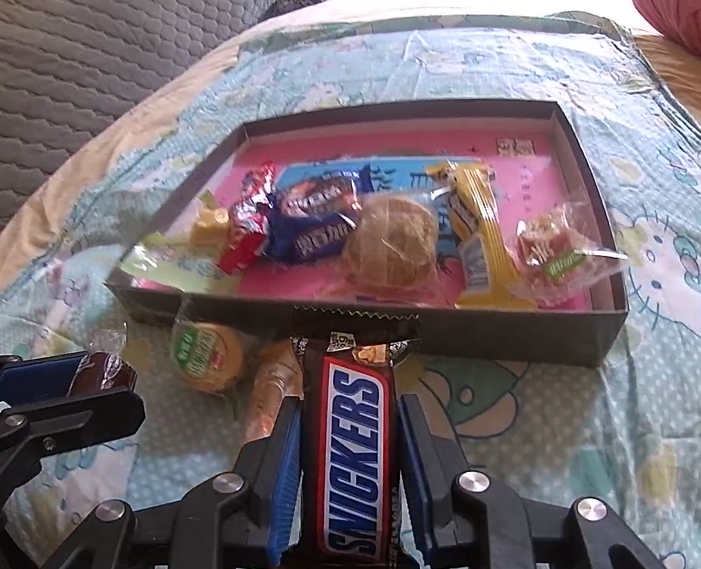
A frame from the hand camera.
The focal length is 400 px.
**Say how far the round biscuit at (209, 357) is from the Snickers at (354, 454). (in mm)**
110

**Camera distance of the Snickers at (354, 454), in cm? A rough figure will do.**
10

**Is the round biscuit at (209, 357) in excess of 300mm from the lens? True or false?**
false

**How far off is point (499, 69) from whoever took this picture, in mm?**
407

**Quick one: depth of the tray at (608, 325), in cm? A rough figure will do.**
14

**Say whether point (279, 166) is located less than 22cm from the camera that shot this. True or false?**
false

